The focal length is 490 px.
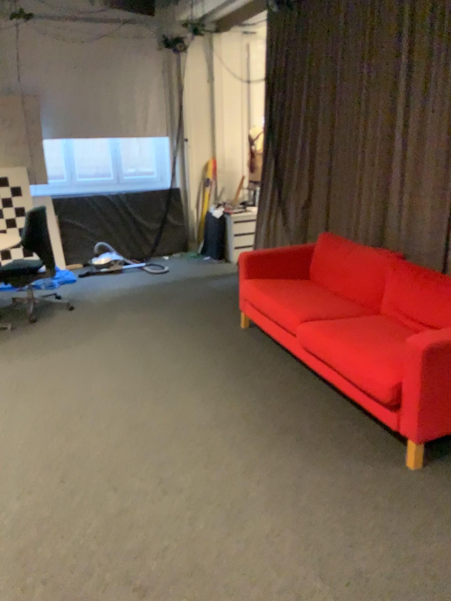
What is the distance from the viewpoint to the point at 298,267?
158 inches

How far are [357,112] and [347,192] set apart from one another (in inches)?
25.5

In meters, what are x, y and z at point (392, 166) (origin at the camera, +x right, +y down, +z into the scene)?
(1.26, -0.95, 3.69)

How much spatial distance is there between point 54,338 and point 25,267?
0.87 meters

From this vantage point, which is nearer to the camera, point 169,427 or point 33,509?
point 33,509

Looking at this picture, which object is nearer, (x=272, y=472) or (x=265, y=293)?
(x=272, y=472)

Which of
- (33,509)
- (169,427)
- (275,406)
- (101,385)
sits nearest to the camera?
(33,509)

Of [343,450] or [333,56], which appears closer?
[343,450]

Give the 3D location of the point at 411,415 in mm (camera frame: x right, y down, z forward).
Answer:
(830, 542, 2188)

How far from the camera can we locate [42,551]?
6.16ft

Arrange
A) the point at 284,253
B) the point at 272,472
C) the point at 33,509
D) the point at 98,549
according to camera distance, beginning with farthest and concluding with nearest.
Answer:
the point at 284,253 > the point at 272,472 > the point at 33,509 > the point at 98,549

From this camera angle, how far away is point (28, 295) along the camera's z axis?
4.62m

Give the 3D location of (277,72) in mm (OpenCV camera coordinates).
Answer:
(520, -2187, 4859)

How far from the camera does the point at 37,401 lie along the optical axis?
299cm

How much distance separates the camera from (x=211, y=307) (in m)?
4.56

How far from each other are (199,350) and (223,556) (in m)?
1.92

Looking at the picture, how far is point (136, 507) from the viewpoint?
2.10 meters

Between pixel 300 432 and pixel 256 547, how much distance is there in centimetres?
81

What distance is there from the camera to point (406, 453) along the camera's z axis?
2260 mm

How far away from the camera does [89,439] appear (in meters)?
2.59

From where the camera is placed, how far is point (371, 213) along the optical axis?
3.98 metres

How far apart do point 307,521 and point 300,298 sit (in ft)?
5.61

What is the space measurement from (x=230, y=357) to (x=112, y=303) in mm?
1662
